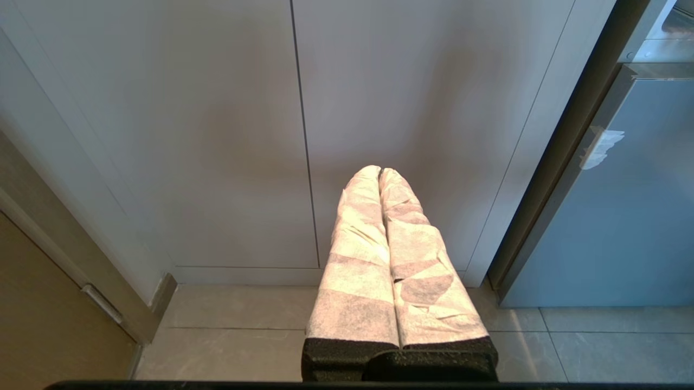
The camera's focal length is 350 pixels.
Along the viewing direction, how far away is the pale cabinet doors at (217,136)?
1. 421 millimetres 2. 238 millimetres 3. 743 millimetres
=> 3. 743 millimetres
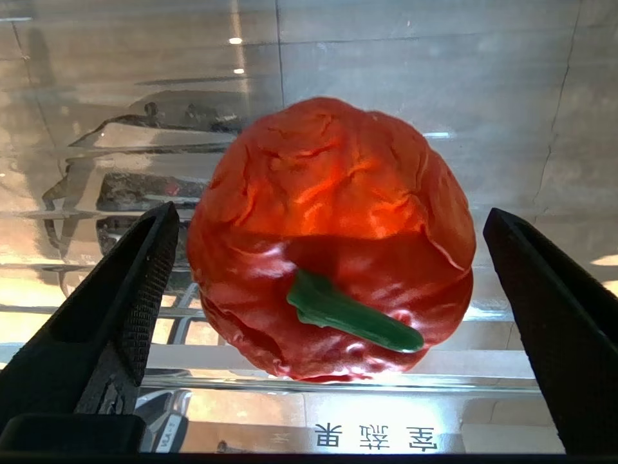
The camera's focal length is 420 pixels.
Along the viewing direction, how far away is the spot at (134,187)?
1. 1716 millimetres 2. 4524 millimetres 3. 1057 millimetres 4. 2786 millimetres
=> 3. 1057 millimetres
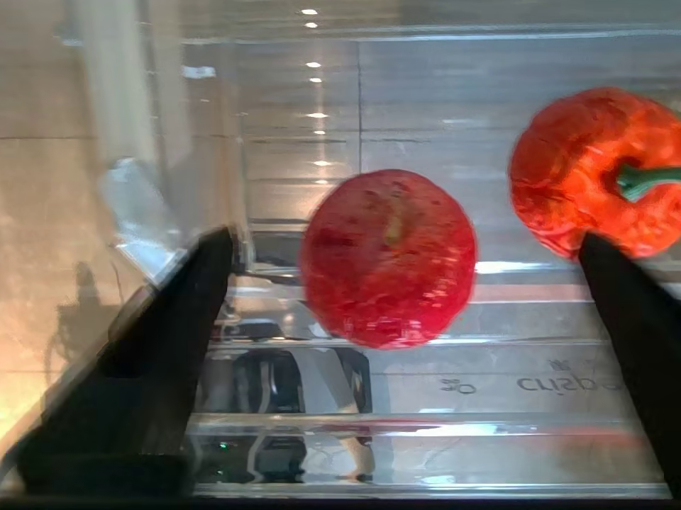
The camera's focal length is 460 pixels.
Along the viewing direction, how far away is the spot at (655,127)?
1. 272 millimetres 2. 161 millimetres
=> 2. 161 millimetres
